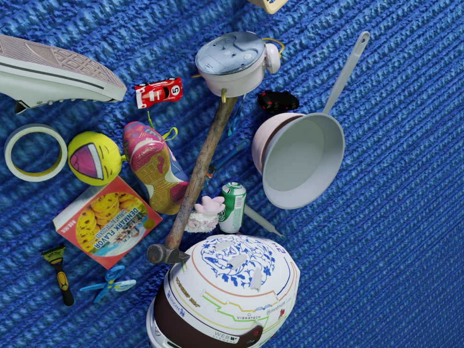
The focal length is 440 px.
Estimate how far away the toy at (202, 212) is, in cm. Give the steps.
Endpoints: (218, 196), (201, 232)
Real size ≈ 8.1 cm
Size in the image = √((218 − 201)² + (232 − 196)²) = 40 px
Distance from the camera = focal length × real size / size in the image = 440 × 8.1 / 40 = 89.1 cm
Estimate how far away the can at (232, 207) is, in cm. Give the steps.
Endpoints: (234, 182), (230, 233)
Real size ≈ 10.8 cm
Size in the image = √((234 − 230)² + (233 − 182)²) = 51 px
Distance from the camera = focal length × real size / size in the image = 440 × 10.8 / 51 = 93.2 cm
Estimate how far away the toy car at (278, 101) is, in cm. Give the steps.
Endpoints: (257, 101), (299, 101)
Real size ≈ 8.2 cm
Size in the image = 299 − 257 = 42 px
Distance from the camera = focal length × real size / size in the image = 440 × 8.2 / 42 = 85.9 cm
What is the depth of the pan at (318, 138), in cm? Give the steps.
Endpoints: (367, 32), (276, 206)
Real size ≈ 37.2 cm
Size in the image = √((367 − 276)² + (206 − 32)²) = 196 px
Distance from the camera = focal length × real size / size in the image = 440 × 37.2 / 196 = 83.5 cm
